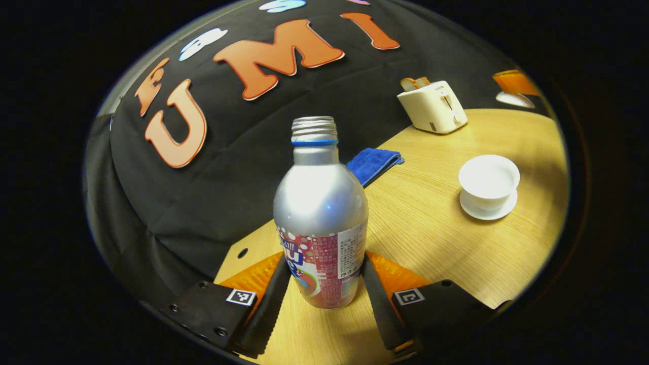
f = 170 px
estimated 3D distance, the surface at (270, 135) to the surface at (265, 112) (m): 0.078
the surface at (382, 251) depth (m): 0.185
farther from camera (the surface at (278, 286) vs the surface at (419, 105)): surface at (419, 105)
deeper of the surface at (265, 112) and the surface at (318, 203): surface at (265, 112)
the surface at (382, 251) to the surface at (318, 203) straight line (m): 0.156
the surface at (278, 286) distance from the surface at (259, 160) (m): 0.431
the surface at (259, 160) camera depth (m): 0.451
